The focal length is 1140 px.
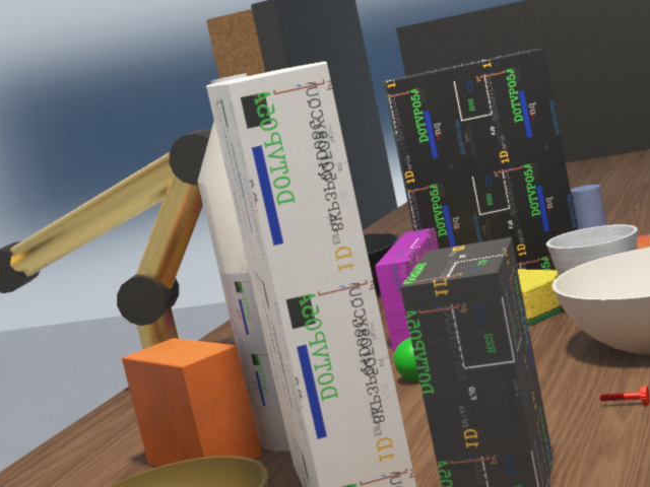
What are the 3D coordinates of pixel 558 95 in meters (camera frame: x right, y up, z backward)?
(0.470, 0.298, -2.275)

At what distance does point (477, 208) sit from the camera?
136.0 cm

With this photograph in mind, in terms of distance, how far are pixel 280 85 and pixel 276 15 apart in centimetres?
225.9

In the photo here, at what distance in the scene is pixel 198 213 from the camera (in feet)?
3.920

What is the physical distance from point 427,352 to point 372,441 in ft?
0.215

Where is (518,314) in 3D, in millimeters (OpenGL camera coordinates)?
(129, -47, -752)

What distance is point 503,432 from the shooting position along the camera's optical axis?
2.326ft

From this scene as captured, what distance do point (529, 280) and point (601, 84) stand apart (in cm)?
115.6

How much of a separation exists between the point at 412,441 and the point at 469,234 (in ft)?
1.648

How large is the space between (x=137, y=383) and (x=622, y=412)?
1.312ft

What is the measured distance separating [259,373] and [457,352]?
0.277m

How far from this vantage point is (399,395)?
1.030 m

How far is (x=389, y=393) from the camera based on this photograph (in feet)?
2.319

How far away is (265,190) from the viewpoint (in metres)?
0.678

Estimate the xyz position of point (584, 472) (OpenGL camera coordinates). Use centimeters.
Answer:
(17.8, -15.7, -77.2)

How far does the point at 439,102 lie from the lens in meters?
1.339

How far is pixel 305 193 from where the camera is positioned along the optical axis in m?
0.682

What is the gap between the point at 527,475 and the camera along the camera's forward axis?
0.711m
